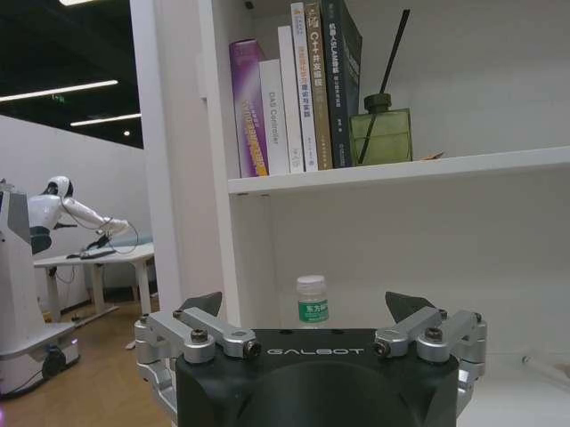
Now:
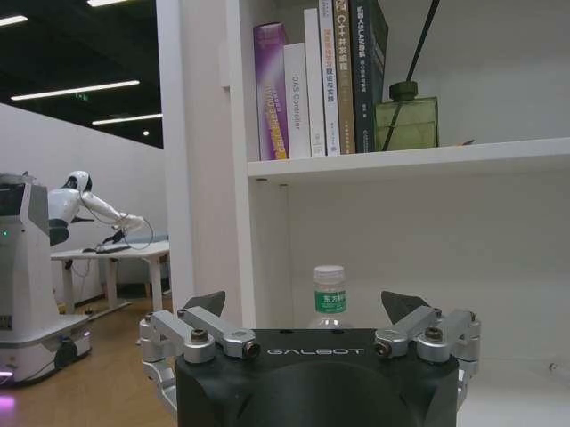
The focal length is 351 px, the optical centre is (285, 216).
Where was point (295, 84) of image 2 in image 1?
[272, 100]
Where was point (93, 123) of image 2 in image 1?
[71, 124]
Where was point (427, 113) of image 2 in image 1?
[401, 124]
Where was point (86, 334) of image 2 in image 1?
[74, 341]
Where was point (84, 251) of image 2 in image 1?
[68, 257]
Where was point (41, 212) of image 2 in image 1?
[21, 220]
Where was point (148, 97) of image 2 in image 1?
[127, 97]
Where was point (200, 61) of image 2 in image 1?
[178, 73]
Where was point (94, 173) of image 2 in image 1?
[74, 177]
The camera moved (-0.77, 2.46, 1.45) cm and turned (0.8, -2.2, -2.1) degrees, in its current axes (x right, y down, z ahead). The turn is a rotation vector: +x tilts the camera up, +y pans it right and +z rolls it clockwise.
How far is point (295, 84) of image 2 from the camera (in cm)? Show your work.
In image 1: (272, 100)
Lens distortion: small
Corrected for the turn = (272, 100) rotated by (-0.8, 2.2, 2.1) degrees = (290, 105)
Disparity in y = 105 − 84 = 21 px
Pixels from centre = 105 − 216 = -111 px
Depth = (focal length × move down − pixels from centre × move ahead) ÷ disparity = (351 × 2.46 − (-111) × 1.45) ÷ 21 = (863.46 − (-160.95)) ÷ 21 = 1024.41 ÷ 21 = 48.8 cm
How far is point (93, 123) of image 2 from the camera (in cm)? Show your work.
In image 1: (71, 124)
Lens distortion: small
Corrected for the turn = (71, 124) rotated by (-0.8, 2.2, 2.1) degrees = (93, 124)
Disparity in y = 124 − 123 = 1 px, too small to triangulate
Depth by eye ≈ 627.2 cm
